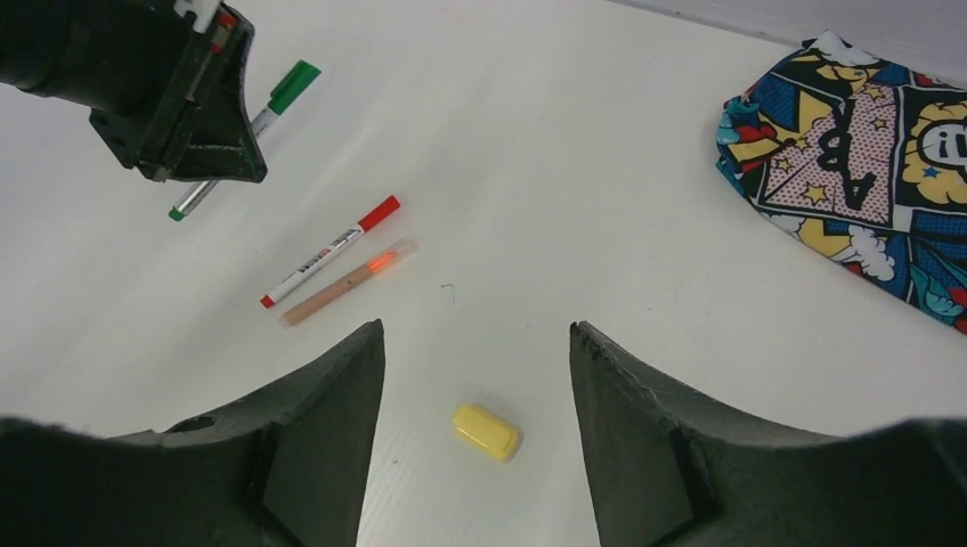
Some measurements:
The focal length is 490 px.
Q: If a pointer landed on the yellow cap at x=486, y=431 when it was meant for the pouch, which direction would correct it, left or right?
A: right
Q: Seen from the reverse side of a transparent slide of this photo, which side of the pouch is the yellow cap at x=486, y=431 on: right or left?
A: right
